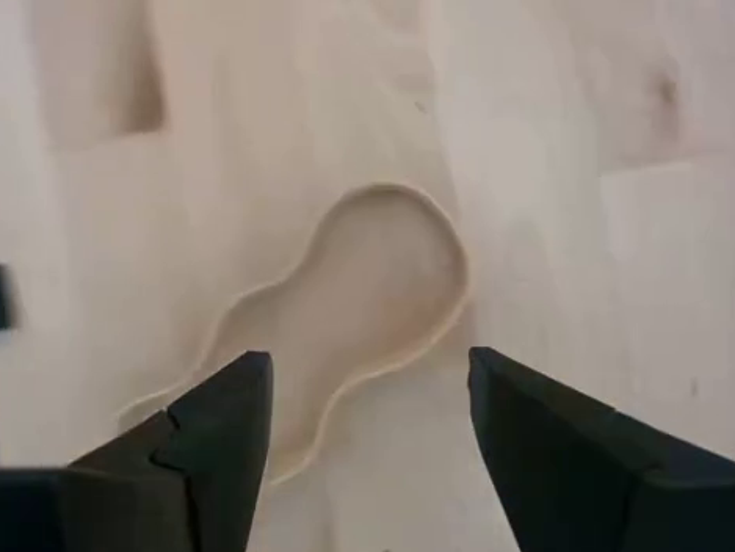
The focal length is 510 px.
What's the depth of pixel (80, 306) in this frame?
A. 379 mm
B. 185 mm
B
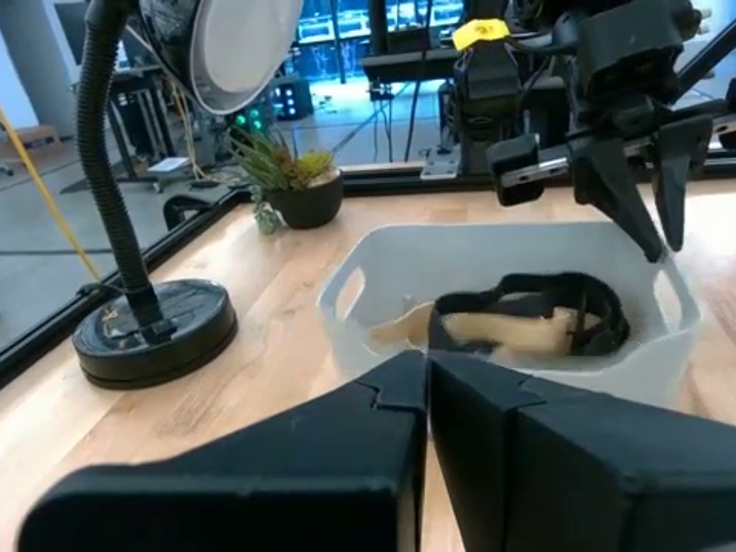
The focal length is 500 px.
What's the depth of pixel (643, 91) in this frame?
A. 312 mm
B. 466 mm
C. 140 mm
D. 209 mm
A
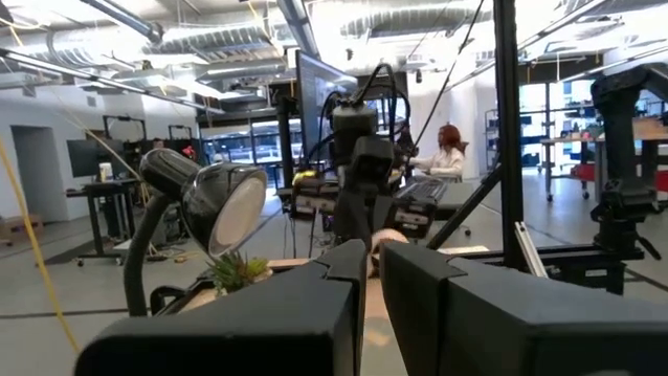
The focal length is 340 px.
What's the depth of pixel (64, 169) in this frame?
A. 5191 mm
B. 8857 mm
A
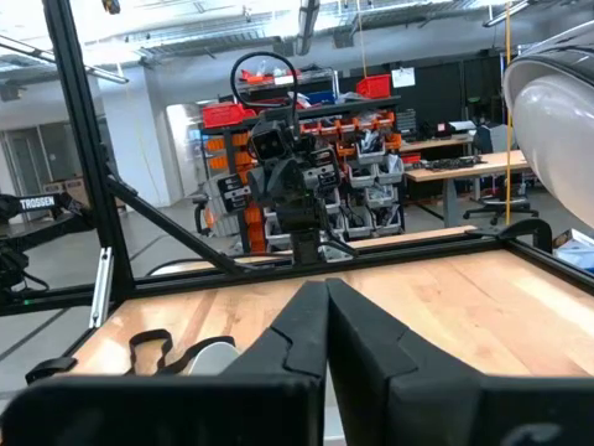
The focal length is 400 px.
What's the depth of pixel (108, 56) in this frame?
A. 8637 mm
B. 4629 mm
B
